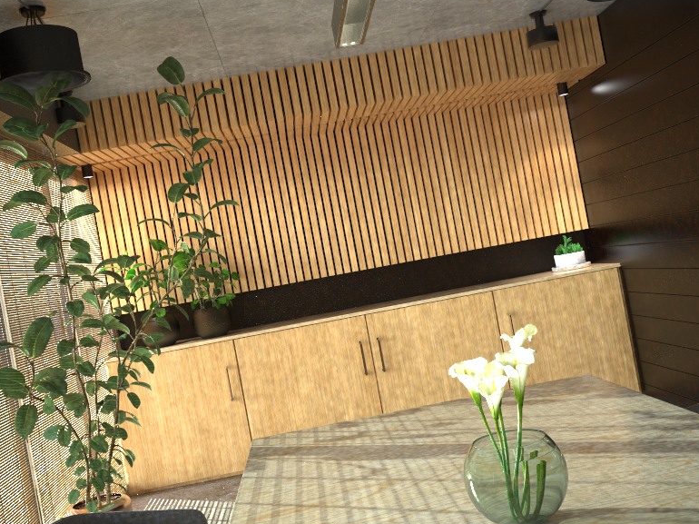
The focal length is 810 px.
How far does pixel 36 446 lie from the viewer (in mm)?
5271

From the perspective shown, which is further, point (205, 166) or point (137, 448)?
point (205, 166)

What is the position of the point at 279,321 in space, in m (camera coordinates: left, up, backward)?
(0.72, -0.61, -8.21)

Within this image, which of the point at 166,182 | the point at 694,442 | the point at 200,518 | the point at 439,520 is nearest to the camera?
the point at 439,520

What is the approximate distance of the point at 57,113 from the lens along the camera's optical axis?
6.29m

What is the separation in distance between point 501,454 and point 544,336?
18.3 feet

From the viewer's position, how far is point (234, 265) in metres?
8.02

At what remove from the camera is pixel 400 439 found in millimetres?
3606

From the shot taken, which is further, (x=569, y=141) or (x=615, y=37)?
(x=569, y=141)

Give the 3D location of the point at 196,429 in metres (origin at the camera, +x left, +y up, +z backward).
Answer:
(1.40, -1.53, -7.39)

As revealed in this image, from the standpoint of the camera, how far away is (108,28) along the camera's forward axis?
5139mm

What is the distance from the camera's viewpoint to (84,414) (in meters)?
6.45

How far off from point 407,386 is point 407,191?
198cm

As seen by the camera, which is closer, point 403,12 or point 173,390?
point 403,12

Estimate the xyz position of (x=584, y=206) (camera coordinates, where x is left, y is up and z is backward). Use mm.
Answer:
(-2403, 568, -8247)

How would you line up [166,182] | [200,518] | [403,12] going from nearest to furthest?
[200,518] < [403,12] < [166,182]

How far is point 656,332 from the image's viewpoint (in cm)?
711

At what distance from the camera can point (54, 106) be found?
6.30 metres

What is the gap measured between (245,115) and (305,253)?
1.71m

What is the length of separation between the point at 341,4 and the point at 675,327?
4476mm

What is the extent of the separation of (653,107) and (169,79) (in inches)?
148

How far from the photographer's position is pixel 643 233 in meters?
7.01

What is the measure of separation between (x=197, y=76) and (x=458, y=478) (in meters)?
4.79
